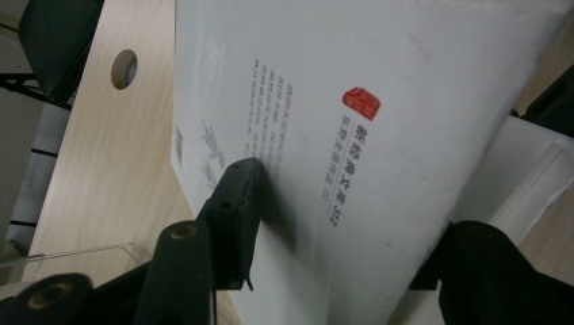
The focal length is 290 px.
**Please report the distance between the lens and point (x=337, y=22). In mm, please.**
That's 71 mm.

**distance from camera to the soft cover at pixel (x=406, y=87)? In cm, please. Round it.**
Somewhere near 6 cm.

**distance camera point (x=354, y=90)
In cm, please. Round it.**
Approximately 7 cm.

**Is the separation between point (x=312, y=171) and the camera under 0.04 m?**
No

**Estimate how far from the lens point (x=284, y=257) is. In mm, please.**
About 99 mm.

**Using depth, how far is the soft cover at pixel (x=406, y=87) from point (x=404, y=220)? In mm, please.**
Approximately 28 mm.

